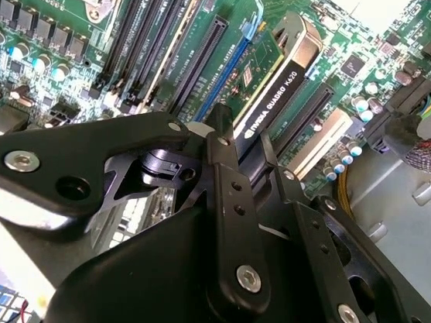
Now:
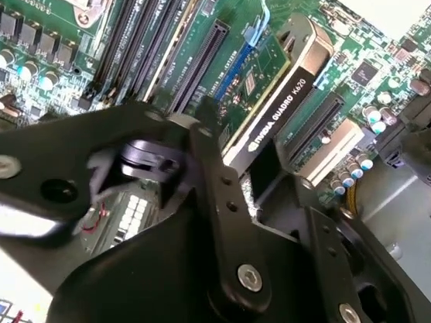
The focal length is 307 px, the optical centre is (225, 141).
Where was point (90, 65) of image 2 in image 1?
[99, 58]
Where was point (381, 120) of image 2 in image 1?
[369, 109]
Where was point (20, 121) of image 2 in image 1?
[33, 111]
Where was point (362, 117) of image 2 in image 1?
[351, 106]
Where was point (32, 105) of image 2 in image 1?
[45, 96]
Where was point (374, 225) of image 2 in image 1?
[363, 207]
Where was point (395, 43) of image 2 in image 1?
[380, 38]
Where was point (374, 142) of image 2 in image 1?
[363, 130]
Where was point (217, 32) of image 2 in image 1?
[217, 27]
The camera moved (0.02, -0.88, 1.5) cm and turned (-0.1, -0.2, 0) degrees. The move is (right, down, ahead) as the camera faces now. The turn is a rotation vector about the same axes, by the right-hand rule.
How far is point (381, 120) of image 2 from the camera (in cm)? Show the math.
Match in image 1: (369, 109)
Lens distortion: small
Corrected for the turn = (369, 109) rotated by (0.1, 0.2, 0) degrees = (370, 108)
Shift in y = 108 - 120 = -12 px
Pixels from centre = 108 - 141 = -33 px
Depth = (focal length * move down - pixels from centre * move ahead) / shift = (307 * (-0.88) - (-33) * 1.5) / (-12) = (-270.16 - (-49.5)) / (-12) = -220.66 / (-12) = 18.4 cm
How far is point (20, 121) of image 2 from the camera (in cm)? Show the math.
Match in image 1: (33, 111)
Lens distortion: small
Corrected for the turn = (33, 111) rotated by (0.1, 0.2, 0) degrees = (34, 111)
Shift in x = 34 - 20 = 14 px
Pixels from centre = 34 - 225 = -191 px
Depth = (focal length * move right - pixels from centre * move ahead) / shift = (307 * 0.02 - (-191) * 1.5) / 14 = (6.14 - (-286.5)) / 14 = 292.64 / 14 = 20.9 cm
